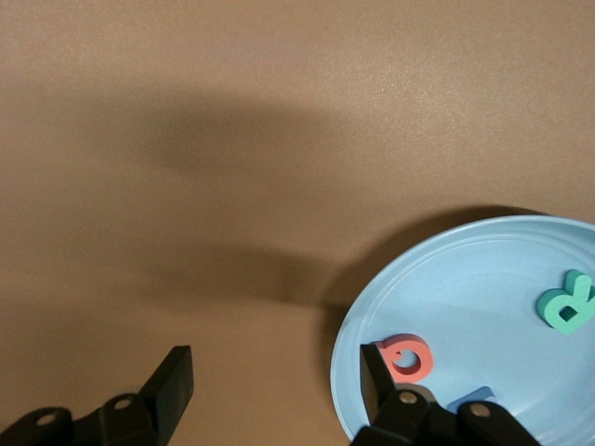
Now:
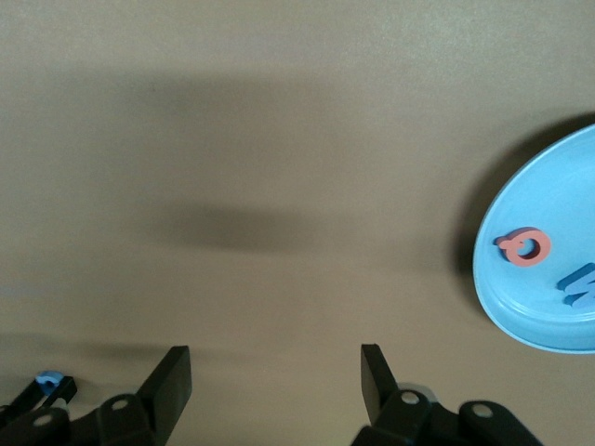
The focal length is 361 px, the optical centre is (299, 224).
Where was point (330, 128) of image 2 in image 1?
[166, 183]
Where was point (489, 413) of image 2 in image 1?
on the gripper
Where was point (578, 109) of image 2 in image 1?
[466, 199]
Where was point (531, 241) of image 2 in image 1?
[412, 354]
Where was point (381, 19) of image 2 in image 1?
[227, 61]
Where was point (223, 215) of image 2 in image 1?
[37, 271]
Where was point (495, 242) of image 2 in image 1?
hidden
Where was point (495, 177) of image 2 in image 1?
[369, 268]
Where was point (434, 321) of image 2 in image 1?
[298, 433]
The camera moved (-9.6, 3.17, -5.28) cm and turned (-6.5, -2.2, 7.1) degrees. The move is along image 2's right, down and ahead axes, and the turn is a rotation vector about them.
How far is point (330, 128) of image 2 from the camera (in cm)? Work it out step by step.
In image 1: (166, 183)
Lens distortion: small
With the camera's turn undone = (166, 183) rotated by (6.5, 2.2, -7.1) degrees = (173, 158)
Shift in x = 173 - 330 = -157 px
Pixels from centre = 173 - 299 = -126 px
Depth = (focal length × move right - pixels from centre × move ahead) / shift = (361 × (-9.6) - (-126) × (-5.28)) / (-157) = (-3465.6 - 665.28) / (-157) = -4130.88 / (-157) = 26.3 cm
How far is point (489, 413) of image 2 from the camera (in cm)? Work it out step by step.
In image 1: it moves with the camera, so can't triangulate
Depth by eye ≈ 9.8 cm
